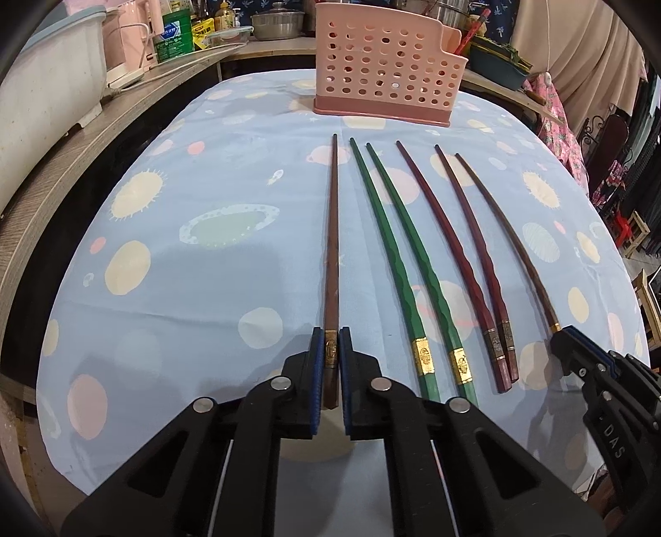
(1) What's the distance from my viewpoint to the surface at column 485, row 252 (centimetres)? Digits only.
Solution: 16.0
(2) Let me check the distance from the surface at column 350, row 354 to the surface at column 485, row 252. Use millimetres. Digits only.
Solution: 132
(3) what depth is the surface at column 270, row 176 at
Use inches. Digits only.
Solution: 7.7
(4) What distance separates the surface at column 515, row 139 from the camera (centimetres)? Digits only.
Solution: 30.0
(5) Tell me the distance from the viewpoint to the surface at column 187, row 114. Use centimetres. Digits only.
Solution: 27.9
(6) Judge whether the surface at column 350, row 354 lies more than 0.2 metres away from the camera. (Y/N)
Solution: N
